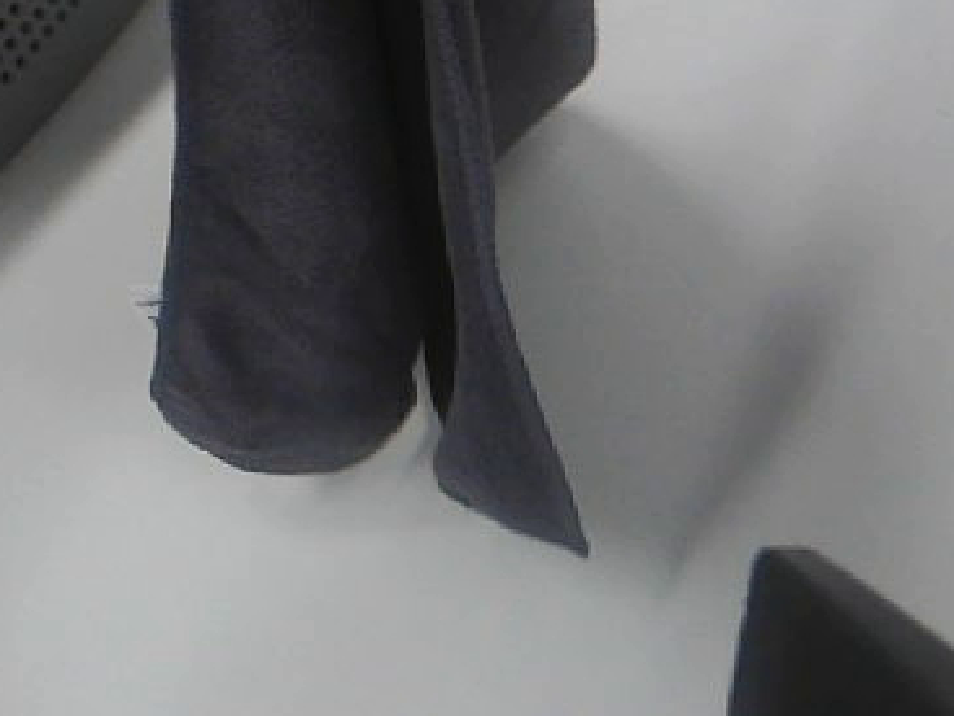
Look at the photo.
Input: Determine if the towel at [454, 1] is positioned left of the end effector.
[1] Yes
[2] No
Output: 2
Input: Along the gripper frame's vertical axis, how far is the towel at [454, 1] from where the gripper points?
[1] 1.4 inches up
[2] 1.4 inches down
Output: 1
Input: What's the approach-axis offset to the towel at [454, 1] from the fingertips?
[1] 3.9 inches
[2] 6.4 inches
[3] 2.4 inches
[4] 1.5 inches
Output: 2
